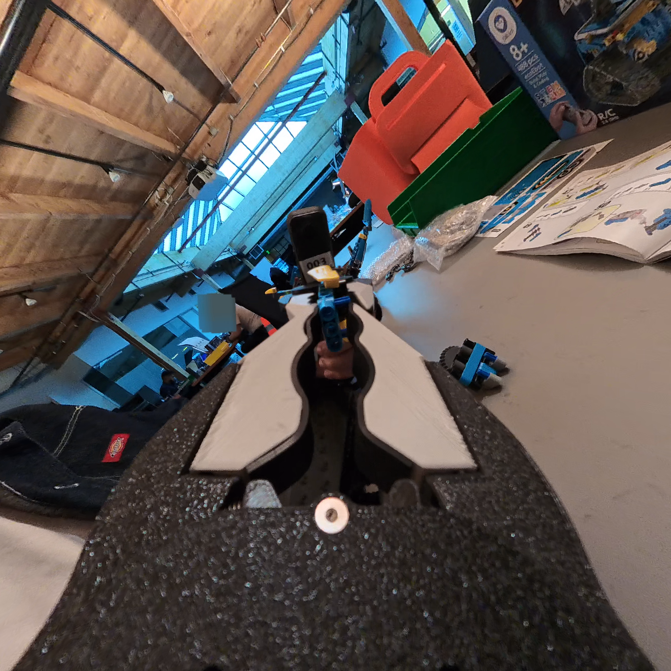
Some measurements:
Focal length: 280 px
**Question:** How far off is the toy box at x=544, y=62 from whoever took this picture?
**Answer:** 38.0 centimetres

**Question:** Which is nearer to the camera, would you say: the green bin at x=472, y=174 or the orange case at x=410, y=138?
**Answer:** the green bin

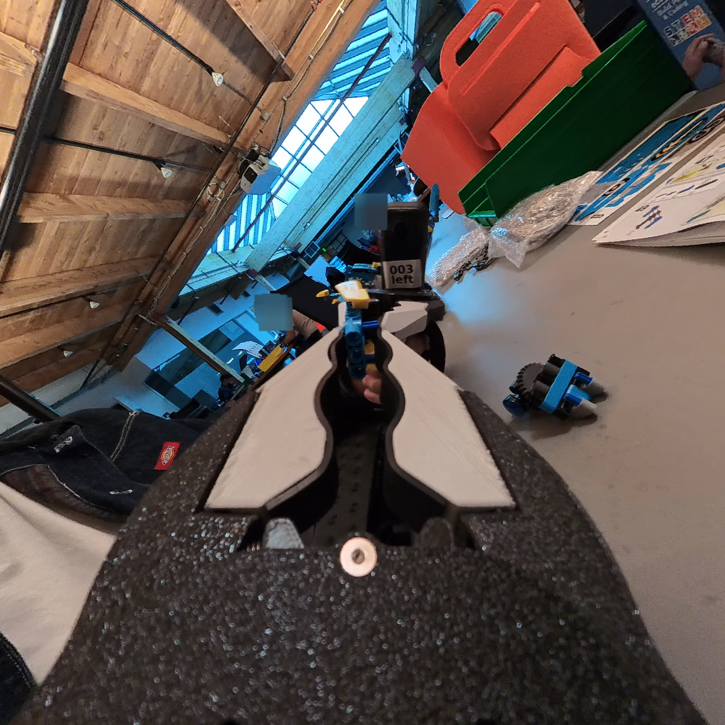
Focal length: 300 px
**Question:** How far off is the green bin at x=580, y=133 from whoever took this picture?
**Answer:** 42.9 centimetres

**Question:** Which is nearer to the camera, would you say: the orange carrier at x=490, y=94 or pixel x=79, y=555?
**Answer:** pixel x=79, y=555

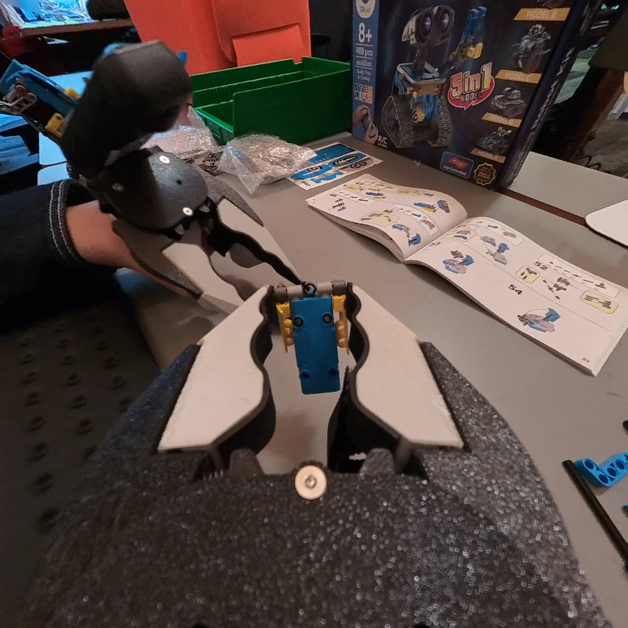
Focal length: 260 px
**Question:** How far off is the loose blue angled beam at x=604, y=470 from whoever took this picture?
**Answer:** 15.8 centimetres

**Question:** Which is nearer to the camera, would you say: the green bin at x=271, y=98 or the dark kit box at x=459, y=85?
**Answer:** the dark kit box

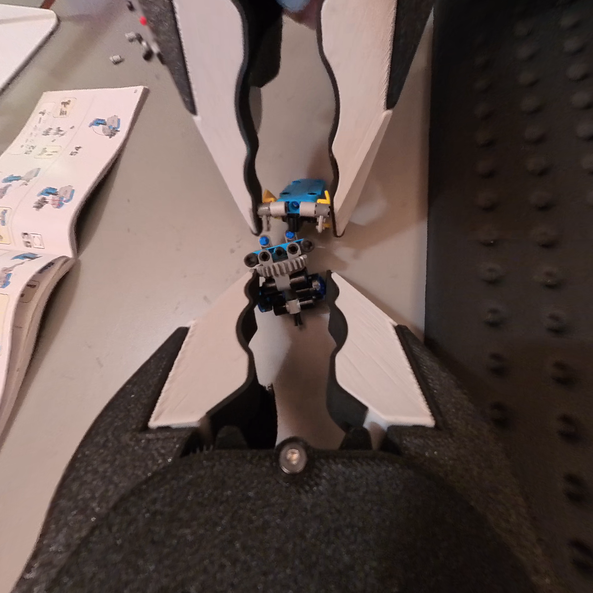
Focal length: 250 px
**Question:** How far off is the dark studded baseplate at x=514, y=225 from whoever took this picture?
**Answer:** 13.1 centimetres

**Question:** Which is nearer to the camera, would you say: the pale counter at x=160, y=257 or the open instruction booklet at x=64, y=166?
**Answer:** the pale counter

